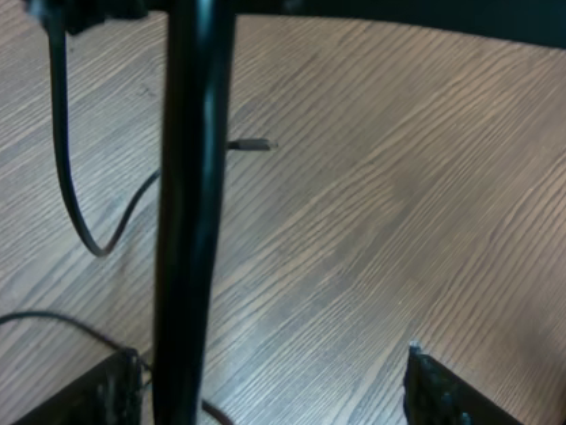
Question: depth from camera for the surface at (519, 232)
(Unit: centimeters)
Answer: Somewhere near 51.6cm.

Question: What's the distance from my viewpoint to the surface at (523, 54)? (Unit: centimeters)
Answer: About 57.3cm.

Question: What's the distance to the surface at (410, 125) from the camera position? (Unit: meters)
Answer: It's roughly 0.505m from the lens.

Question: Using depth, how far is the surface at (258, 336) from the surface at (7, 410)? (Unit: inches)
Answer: Looks like 8.4in.

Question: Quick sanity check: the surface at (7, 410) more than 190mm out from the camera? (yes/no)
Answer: Yes

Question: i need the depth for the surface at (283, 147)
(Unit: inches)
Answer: About 18.0in.

